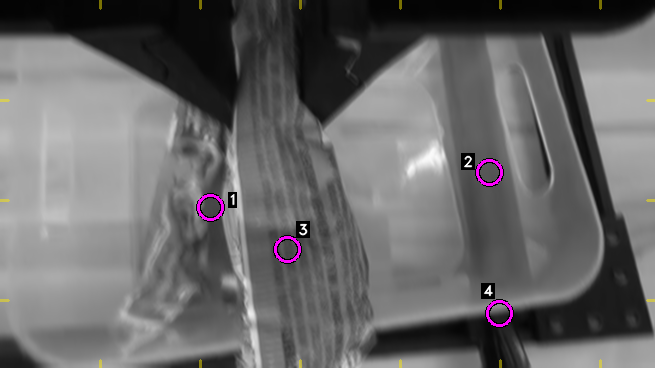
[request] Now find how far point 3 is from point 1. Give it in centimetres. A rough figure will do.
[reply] 11
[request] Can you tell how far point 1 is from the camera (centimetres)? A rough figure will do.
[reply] 18
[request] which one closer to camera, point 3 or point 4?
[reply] point 3
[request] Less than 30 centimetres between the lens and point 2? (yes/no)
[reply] Yes.
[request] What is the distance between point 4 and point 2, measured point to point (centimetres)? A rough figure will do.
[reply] 7
